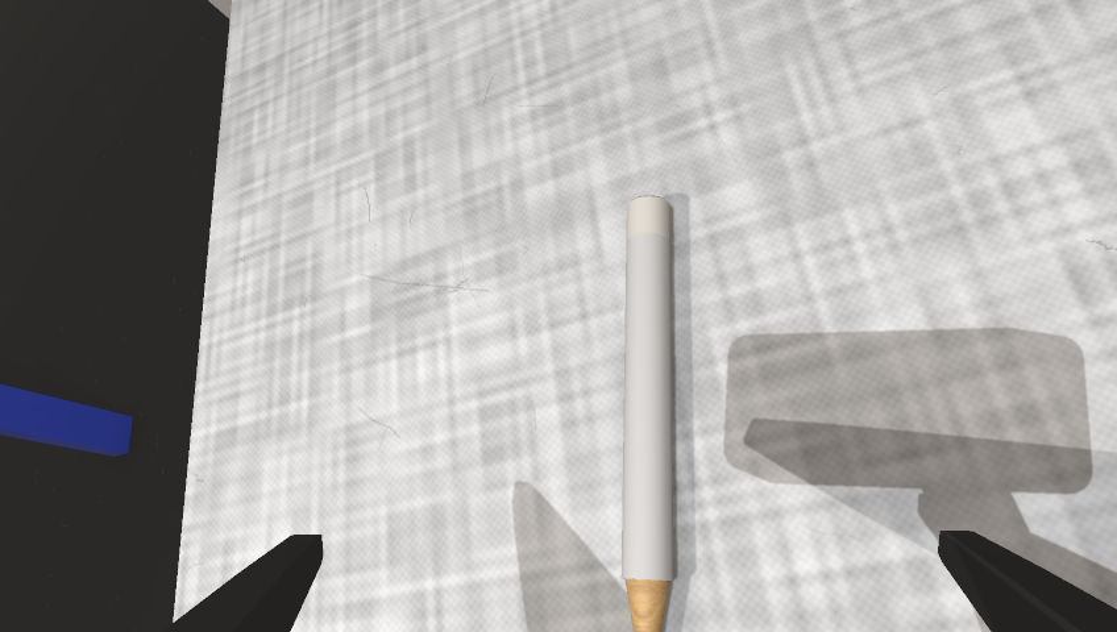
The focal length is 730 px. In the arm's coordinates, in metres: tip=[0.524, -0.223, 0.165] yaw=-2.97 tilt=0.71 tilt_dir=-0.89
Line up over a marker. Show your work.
Marker: at (647, 414)
Going straight down, the gripper lands at: (726, 565)
Gap right in the picture ~ -0.016 m
Gap up in the picture ~ 0.041 m
Picture right, in the arm's axes = (cos(yaw), sin(yaw)) = (cos(-2.97), sin(-2.97)) = (-0.985, -0.171)
Picture up, in the arm's axes = (-sin(yaw), cos(yaw)) = (0.171, -0.985)
Move = gap right * picture right + gap up * picture up = -0.016 * (-0.985, -0.171) + 0.041 * (0.171, -0.985) = (0.023, -0.038) m
Goal = tip + move = (0.524, -0.223) + (0.023, -0.038) = (0.547, -0.261) m
Length of the move = sqrt(0.023**2 + (-0.038)**2) = 0.044 m
Already lined up (within 0.02 m)? 0.044 >= 0.02, so no
